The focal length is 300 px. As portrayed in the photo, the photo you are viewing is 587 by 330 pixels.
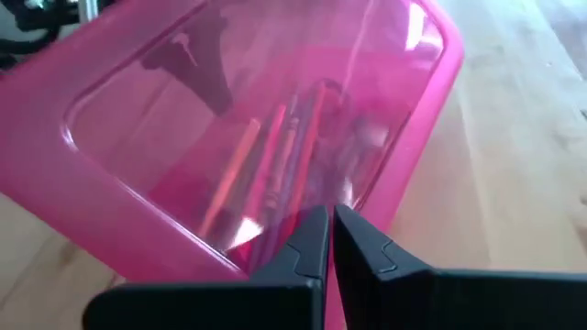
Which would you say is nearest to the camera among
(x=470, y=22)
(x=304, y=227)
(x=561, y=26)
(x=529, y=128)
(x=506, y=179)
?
(x=304, y=227)

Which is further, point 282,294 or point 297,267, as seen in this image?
point 297,267

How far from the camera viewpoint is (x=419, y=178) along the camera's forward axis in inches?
8.08

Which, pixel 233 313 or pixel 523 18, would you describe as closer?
pixel 233 313

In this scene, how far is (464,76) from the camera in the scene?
0.870 ft

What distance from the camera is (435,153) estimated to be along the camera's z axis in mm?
217

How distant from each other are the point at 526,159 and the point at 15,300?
37.0 cm

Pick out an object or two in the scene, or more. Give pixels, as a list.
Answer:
- lid [230,101]

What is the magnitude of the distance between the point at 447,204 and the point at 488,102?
0.11m

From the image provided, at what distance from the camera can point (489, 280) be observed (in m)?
0.03

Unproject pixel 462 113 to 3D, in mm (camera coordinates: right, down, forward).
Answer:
(131, -43, 237)

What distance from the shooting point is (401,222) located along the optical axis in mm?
187

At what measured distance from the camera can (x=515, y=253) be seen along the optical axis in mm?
161

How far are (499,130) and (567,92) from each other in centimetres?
6.7

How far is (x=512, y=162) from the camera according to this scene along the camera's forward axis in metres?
0.20

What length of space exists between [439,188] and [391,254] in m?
0.15

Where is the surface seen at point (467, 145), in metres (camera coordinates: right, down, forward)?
(0.123, -0.015, 0.215)

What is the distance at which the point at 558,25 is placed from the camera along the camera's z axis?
0.927 ft
